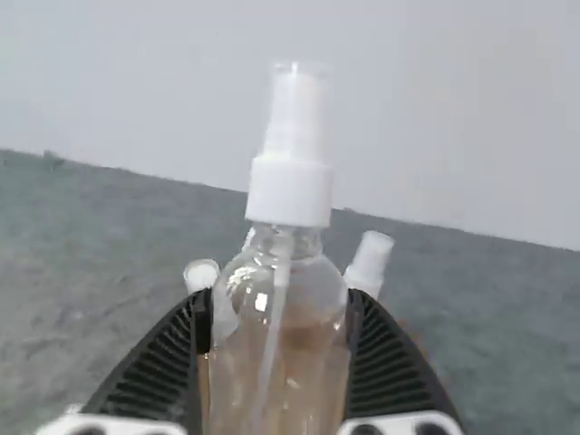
Figure out whether the spot at <31, 64> or the spot at <521, 286> is nearer the camera.

In this photo, of the spot at <521, 286> and the spot at <31, 64>, the one closer to the camera is the spot at <521, 286>.

which is nearer, the spot at <555, 207> or the spot at <62, 405>

In the comparison between the spot at <555, 207> and the spot at <62, 405>, the closer to the camera is the spot at <62, 405>.

The spot at <202, 24> vs the spot at <343, 338>: is the first one nearer the camera? True or false?

false

dist the spot at <343, 338> to the spot at <521, 286>?

Going straight from the spot at <343, 338> to the spot at <521, 286> covers 14.1 inches.

For this image, determine the depth of the spot at <547, 175>.

From where the picture was taken, the spot at <547, 175> is about 18.5 inches away.

Estimate the distance that separates the spot at <62, 405> and the spot at <555, 207>.

The distance from the spot at <62, 405> to the spot at <555, 207> is 20.9 inches.

Measure the straight-line distance from the spot at <31, 64> to the spot at <202, 24>.

The real-world distance between the spot at <31, 64> and the spot at <202, 24> is approximately 10.4 inches.

